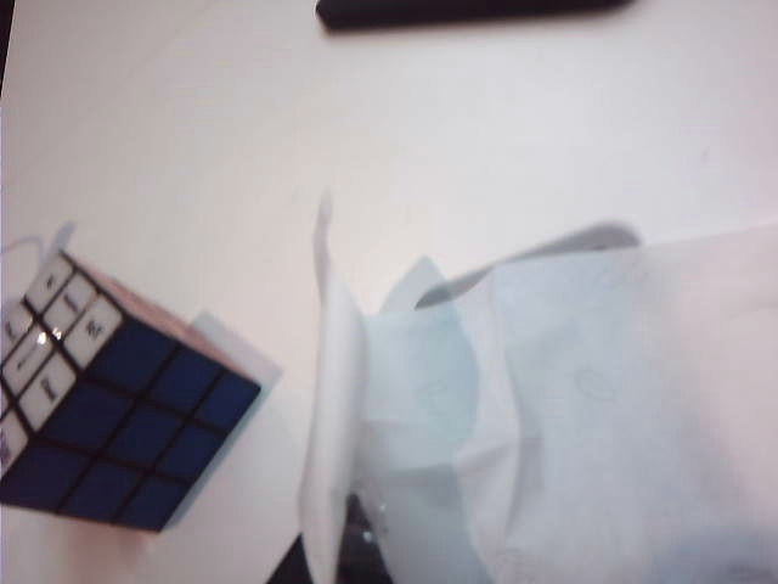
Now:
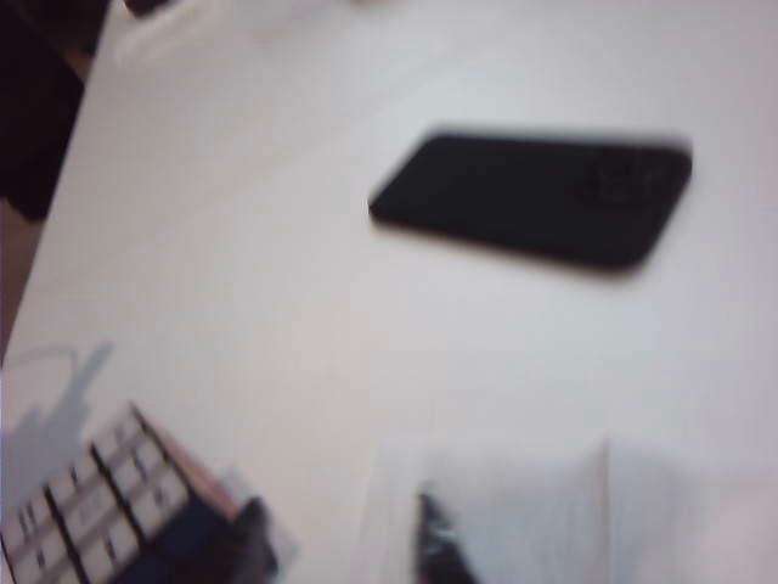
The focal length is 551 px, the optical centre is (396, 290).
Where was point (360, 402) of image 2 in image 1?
[327, 220]
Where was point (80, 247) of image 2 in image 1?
[32, 137]
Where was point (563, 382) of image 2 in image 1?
[551, 147]
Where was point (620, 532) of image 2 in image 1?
[625, 287]
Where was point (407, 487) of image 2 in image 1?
[385, 293]
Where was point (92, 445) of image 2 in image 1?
[25, 296]
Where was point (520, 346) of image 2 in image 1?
[500, 120]
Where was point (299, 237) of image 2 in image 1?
[247, 68]
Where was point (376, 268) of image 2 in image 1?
[332, 79]
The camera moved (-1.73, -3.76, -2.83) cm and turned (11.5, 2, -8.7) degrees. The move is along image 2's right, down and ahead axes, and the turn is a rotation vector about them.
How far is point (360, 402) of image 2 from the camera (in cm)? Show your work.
In image 1: (327, 220)
Lens distortion: small
Corrected for the turn = (327, 220) rotated by (-11.5, -2, 8.7) degrees = (311, 319)
Disparity in y = 319 - 402 = -83 px
Pixels from centre = 319 - 290 = 29 px
Depth = (focal length * move down - pixels from centre * move ahead) / disparity = (551 * (-3.76) - 29 * (-2.83)) / (-83) = (-2071.76 - (-82.07)) / (-83) = -1989.69 / (-83) = 24.0 cm
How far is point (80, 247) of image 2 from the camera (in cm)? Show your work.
In image 1: (32, 137)
Lens distortion: small
Corrected for the turn = (32, 137) rotated by (-11.5, -2, 8.7) degrees = (39, 196)
Disparity in y = 196 - 247 = -51 px
Pixels from centre = 196 - 290 = -94 px
Depth = (focal length * move down - pixels from centre * move ahead) / disparity = (551 * (-3.76) - (-94) * (-2.83)) / (-51) = (-2071.76 - 266.02) / (-51) = -2337.78 / (-51) = 45.8 cm
